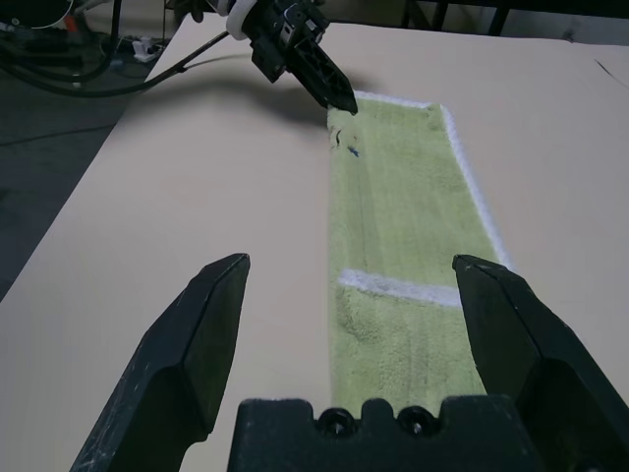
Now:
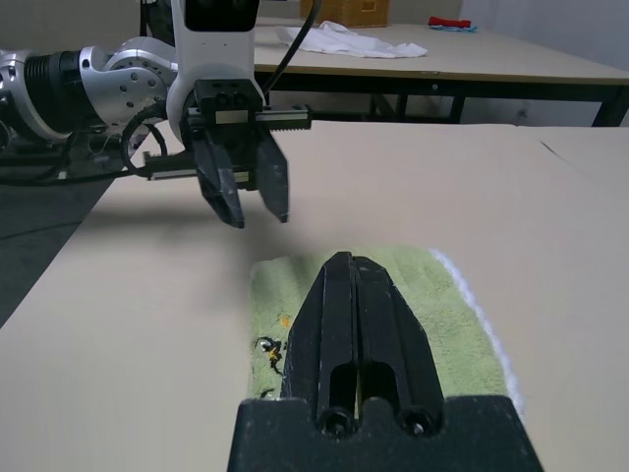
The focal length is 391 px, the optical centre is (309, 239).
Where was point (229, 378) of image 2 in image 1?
[281, 248]
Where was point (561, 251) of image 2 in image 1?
[597, 165]
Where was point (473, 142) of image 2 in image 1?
[518, 55]
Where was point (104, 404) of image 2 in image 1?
[172, 261]
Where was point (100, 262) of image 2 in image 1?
[151, 144]
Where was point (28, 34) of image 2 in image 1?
out of view
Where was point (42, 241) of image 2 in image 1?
[63, 145]
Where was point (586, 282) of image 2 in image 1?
[618, 195]
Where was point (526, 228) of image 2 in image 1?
[564, 142]
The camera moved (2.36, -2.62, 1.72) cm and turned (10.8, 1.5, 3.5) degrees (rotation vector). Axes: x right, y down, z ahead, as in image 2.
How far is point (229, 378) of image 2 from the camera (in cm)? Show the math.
In image 1: (281, 248)
Lens distortion: small
Corrected for the turn = (281, 248) rotated by (-10.8, -1.5, -3.5) degrees = (273, 325)
Shift in y = 325 − 378 = -53 px
Pixels from centre = 325 − 239 = 86 px
Depth = (focal length × move down − pixels from centre × move ahead) / shift = (391 × (-2.62) − 86 × 1.72) / (-53) = (-1024.42 − 147.92) / (-53) = -1172.34 / (-53) = 22.1 cm
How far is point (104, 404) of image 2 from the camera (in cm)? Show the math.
In image 1: (172, 261)
Lens distortion: small
Corrected for the turn = (172, 261) rotated by (-10.8, -1.5, -3.5) degrees = (160, 346)
Shift in y = 346 − 404 = -58 px
Pixels from centre = 346 − 239 = 107 px
Depth = (focal length × move down − pixels from centre × move ahead) / shift = (391 × (-2.62) − 107 × 1.72) / (-58) = (-1024.42 − 184.04) / (-58) = -1208.46 / (-58) = 20.8 cm
